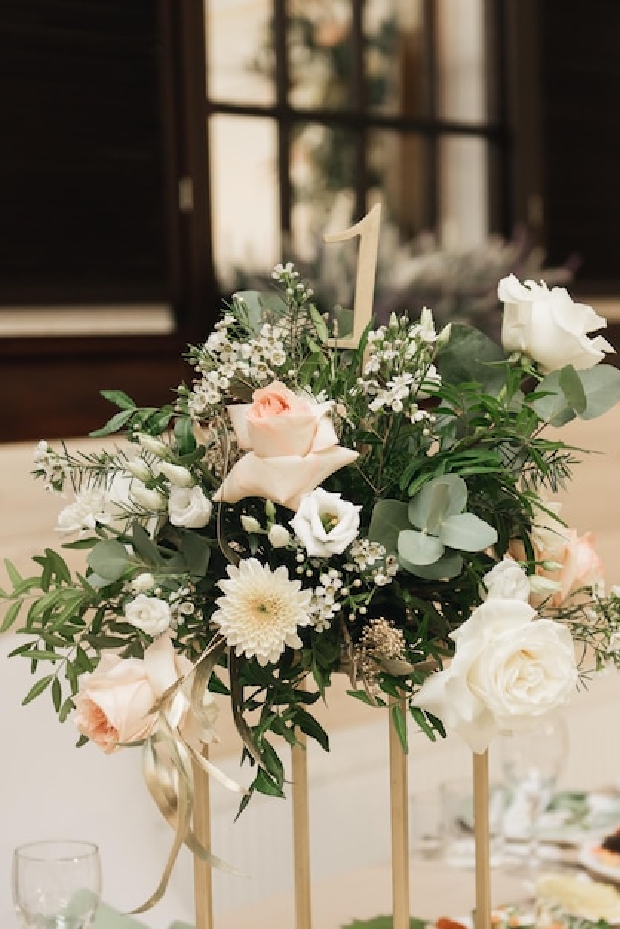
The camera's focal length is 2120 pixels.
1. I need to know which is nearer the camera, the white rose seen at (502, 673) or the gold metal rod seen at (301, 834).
the white rose
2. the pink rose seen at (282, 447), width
0.3 ft
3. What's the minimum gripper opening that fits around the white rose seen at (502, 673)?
0.3 ft
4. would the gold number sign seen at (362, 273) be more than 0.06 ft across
yes
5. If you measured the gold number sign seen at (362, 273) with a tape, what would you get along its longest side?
0.3 ft
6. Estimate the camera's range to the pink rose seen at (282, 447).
4.7 ft
